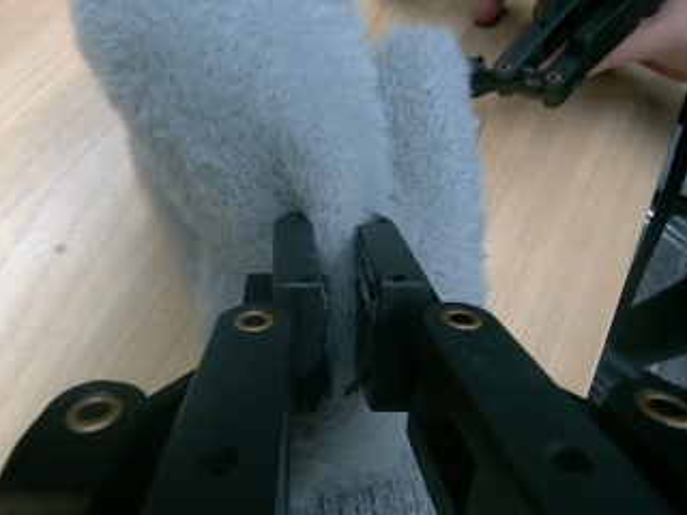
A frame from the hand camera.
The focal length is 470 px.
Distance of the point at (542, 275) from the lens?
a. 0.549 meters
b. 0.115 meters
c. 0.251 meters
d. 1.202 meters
c
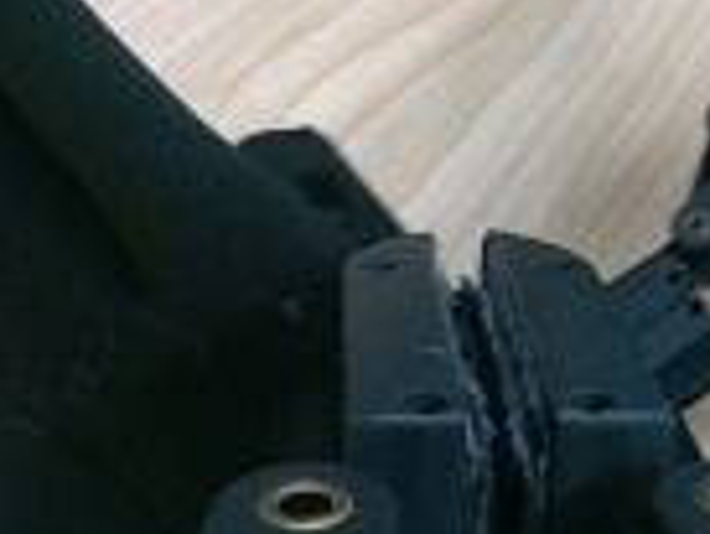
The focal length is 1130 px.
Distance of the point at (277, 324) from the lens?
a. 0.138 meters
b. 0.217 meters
a
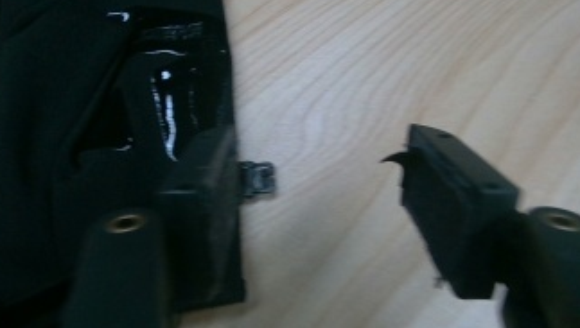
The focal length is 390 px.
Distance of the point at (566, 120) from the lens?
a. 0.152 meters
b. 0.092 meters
a
